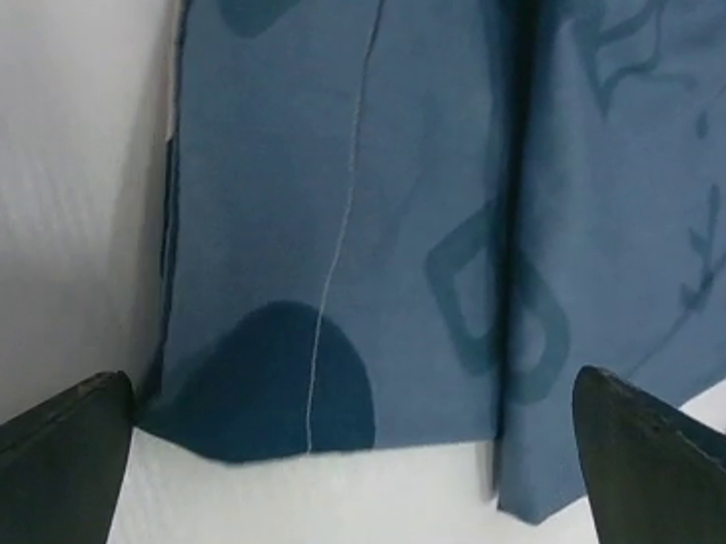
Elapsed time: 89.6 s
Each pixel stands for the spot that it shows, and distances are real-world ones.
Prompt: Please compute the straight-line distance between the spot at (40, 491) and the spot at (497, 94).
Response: I'd say 0.149 meters.

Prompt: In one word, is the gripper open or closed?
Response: Open

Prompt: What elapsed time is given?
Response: 89.6 s

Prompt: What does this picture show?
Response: A folded or creased blue cloth with darker printed shapes lies on a pale surface, with two dark gripper fingers at the lower corners.

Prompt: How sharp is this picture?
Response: The picture is somewhat soft and blurry.

